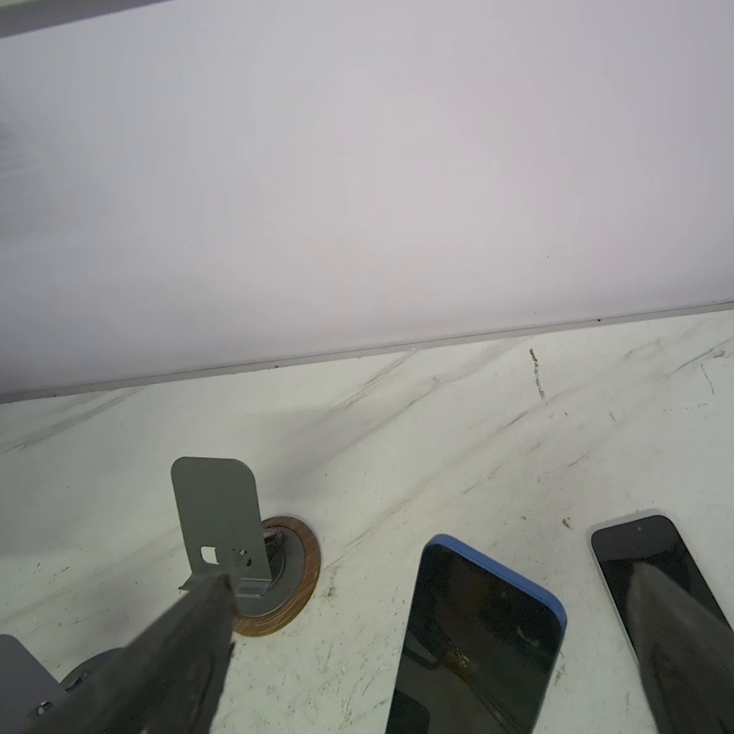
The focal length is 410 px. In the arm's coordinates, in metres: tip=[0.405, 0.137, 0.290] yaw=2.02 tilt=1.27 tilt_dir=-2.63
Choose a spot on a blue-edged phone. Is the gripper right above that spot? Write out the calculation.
Blue-edged phone: at (481, 635)
Where the gripper would land: (483, 706)
Offset right in the picture ≈ 0.002 m
Offset up in the picture ≈ 0.021 m
Picture right, in the arm's axes = (cos(yaw), sin(yaw)) = (cos(2.02), sin(2.02)) = (-0.434, 0.901)
Picture up, in the arm's axes = (-sin(yaw), cos(yaw)) = (-0.901, -0.434)
Move = offset right · picture right + offset up · picture up = 0.002 · (-0.434, 0.901) + 0.021 · (-0.901, -0.434) = (-0.020, -0.007) m
Target = tip + move = (0.405, 0.137) + (-0.020, -0.007) = (0.385, 0.130) m
Distance to move = √((-0.020)² + (-0.007)²) = 0.021 m
Lined up (within 0.02 m)? 0.021 ≥ 0.02, so no
